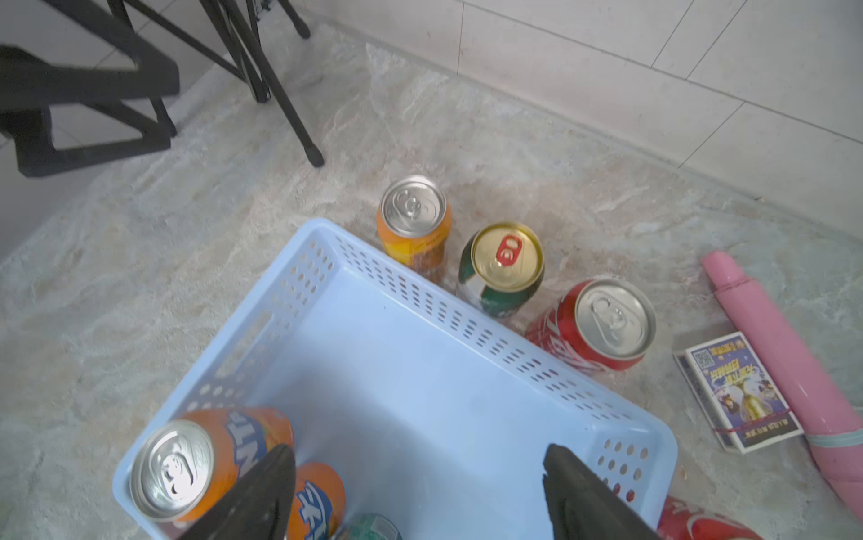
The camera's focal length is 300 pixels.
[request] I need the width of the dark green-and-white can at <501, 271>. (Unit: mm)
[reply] 71 mm
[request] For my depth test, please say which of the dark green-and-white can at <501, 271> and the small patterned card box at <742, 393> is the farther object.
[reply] the small patterned card box
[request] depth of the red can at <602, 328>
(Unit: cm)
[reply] 21.2 cm
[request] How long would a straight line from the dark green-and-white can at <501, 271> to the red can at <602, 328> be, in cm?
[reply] 7.8 cm
